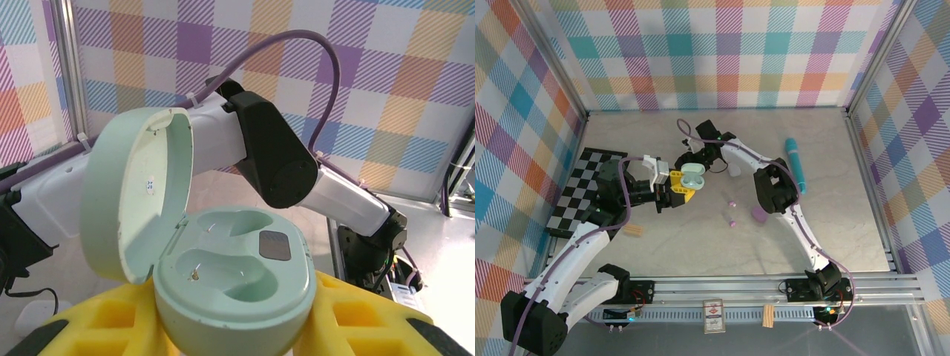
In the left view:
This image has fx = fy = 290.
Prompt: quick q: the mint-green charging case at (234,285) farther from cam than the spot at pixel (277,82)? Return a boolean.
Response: False

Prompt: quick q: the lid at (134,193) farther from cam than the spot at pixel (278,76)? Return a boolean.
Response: False

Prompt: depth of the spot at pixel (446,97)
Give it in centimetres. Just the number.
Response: 65.9

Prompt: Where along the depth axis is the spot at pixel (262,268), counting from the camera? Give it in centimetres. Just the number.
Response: 7.0

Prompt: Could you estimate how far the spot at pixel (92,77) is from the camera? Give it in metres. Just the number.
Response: 0.805

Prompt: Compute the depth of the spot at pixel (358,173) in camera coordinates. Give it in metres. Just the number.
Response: 0.786

